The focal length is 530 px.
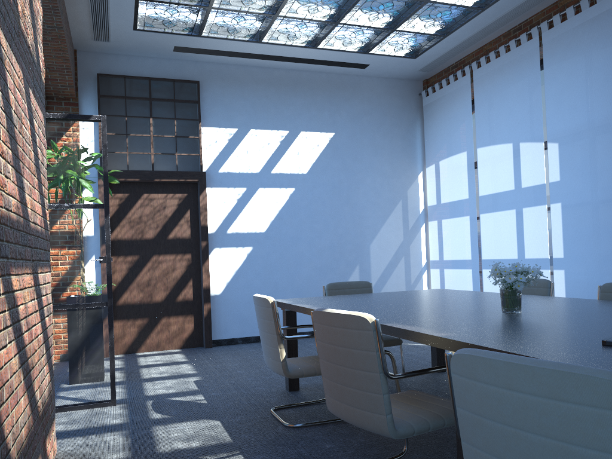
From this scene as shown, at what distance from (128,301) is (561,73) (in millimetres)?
5976

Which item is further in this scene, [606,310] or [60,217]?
[60,217]

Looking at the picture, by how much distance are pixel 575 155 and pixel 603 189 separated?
53 centimetres

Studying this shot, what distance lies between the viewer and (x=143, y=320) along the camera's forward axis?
7144mm

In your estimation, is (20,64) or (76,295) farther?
(76,295)

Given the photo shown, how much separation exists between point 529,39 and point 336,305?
15.0ft

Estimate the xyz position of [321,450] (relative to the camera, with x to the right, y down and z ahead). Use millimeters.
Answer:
(93, 1221, 3229)

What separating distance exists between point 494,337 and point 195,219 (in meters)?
5.74

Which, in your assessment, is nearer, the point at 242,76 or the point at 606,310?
the point at 606,310

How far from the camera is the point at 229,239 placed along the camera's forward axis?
24.6 feet

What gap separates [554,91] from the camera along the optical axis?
19.7ft

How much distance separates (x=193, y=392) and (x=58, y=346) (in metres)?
1.21

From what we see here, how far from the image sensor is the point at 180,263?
7331 mm

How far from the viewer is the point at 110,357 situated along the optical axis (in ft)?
14.6

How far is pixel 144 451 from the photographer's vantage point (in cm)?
334

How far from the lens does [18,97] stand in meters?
2.47

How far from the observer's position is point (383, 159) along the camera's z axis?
27.5 feet

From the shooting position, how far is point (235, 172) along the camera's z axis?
24.8ft

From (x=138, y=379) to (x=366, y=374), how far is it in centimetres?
373

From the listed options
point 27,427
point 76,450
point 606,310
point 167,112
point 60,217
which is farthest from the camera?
point 167,112

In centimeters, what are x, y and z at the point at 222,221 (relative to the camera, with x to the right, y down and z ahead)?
(-118, -41, 749)

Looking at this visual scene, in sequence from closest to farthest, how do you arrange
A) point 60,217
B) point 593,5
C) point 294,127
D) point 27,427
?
point 27,427 → point 60,217 → point 593,5 → point 294,127

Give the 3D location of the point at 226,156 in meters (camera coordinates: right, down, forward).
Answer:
(-1.13, -1.33, 7.53)
